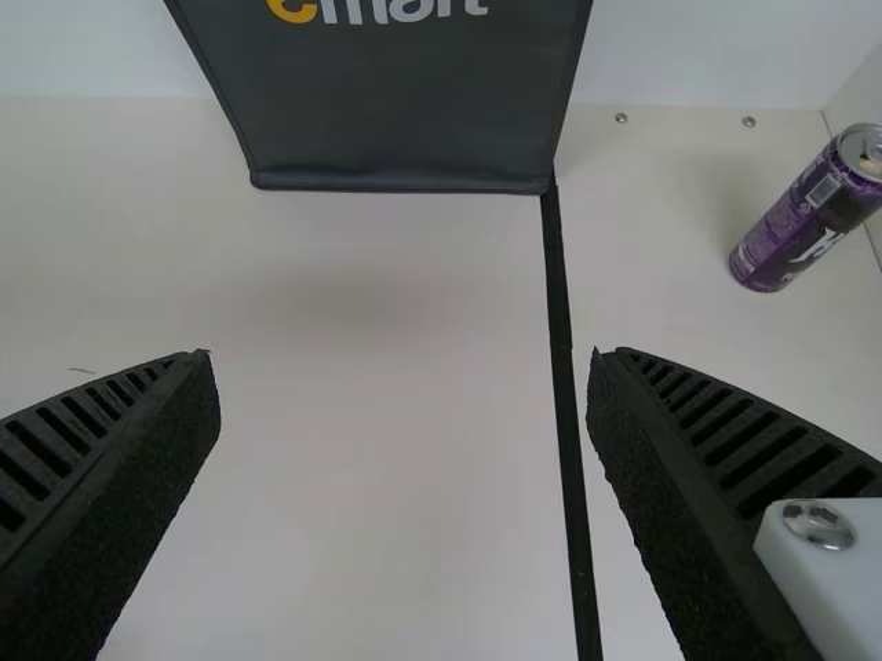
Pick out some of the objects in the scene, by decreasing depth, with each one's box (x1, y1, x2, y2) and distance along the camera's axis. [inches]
black emart bag: [165, 0, 591, 194]; 17.2 in
purple beverage can: [729, 124, 882, 292]; 14.7 in

